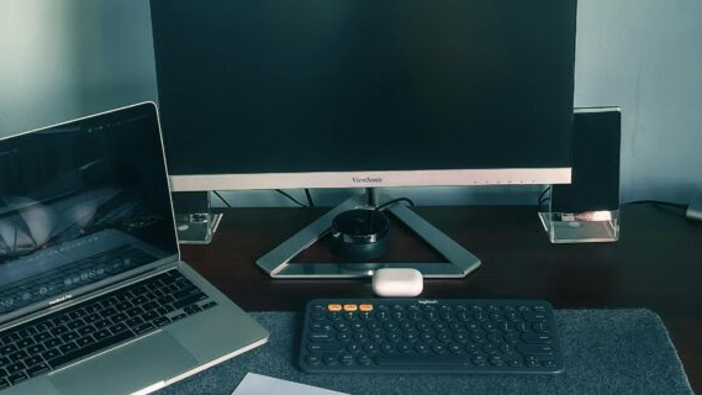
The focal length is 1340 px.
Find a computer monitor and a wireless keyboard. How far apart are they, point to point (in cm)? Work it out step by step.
Computer monitor: at (367, 62), depth ≈ 144.1 cm
Wireless keyboard: at (429, 336), depth ≈ 135.4 cm
Offset across the image ≈ 28.9 cm
Depth offset = 144.1 - 135.4 = 8.7 cm
Straight-line distance = sqrt(offset across the image^2 + depth offset^2) = sqrt(28.9^2 + 8.7^2) = 30.2 cm
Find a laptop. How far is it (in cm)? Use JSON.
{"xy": [57, 277], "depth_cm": 141.6}
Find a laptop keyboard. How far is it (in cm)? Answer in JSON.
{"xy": [75, 332], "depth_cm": 136.9}
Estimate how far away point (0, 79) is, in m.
1.631
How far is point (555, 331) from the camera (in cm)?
135.2
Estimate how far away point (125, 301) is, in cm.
141.8
